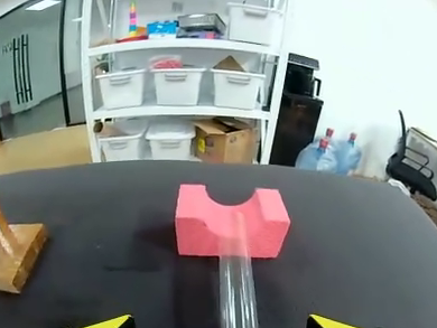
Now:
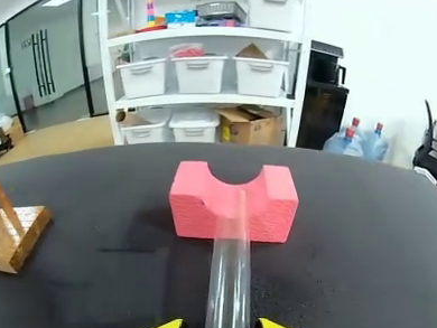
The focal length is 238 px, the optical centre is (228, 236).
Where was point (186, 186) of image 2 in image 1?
[189, 209]
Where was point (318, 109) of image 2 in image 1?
[293, 120]
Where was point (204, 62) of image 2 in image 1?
[182, 73]
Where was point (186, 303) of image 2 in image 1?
[195, 317]
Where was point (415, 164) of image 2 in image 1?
[388, 172]
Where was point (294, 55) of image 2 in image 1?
[270, 67]
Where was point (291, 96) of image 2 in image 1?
[267, 108]
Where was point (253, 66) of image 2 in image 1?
[230, 78]
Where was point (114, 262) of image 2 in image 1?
[121, 280]
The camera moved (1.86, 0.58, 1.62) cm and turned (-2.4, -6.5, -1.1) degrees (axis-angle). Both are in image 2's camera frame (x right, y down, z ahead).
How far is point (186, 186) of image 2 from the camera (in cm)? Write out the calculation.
Match in image 1: (189, 209)
Lens distortion: small
With the camera's turn undone = (189, 209) rotated by (2.4, 6.5, 1.1) degrees = (217, 199)
Shift in x = 217 - 186 = 31 px
Pixels from centre = 217 - 228 = -11 px
Depth = (focal length * move right - pixels from centre * move ahead) / shift = (238 * 1.86 - (-11) * 1.62) / 31 = (442.68 - (-17.82)) / 31 = 460.5 / 31 = 14.9 cm
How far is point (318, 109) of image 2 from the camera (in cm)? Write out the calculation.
Match in image 1: (293, 120)
Lens distortion: too large to triangulate
Depth: about 134.4 cm
